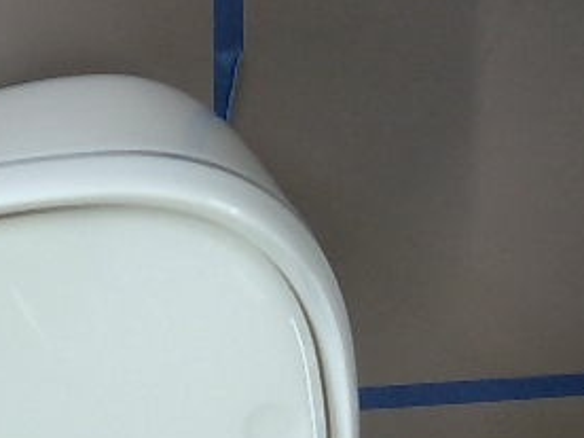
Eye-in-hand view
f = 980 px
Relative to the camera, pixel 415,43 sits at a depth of 34.3 cm.
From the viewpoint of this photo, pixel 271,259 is 21.0 cm away.
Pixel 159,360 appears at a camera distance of 21.2 cm.
